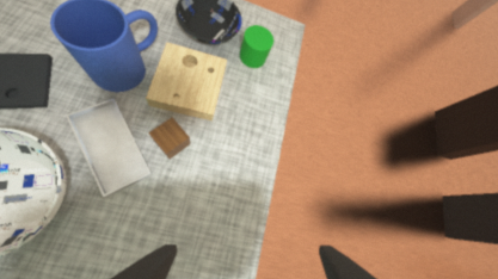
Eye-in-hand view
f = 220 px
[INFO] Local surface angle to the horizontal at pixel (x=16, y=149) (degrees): 50
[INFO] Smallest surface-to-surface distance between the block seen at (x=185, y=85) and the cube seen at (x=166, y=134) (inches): 0.8
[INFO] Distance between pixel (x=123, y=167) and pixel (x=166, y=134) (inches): 2.7
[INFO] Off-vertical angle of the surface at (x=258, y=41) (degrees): 90
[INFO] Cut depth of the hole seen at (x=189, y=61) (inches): 0.8
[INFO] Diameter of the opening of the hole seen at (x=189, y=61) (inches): 0.8
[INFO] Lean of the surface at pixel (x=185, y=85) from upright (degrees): 90
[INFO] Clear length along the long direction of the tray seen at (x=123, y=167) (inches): 4.2
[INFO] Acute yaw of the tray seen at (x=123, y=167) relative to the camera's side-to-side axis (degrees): 59
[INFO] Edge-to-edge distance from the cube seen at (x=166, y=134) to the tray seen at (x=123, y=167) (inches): 0.7
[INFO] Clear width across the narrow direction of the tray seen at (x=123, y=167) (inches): 2.0
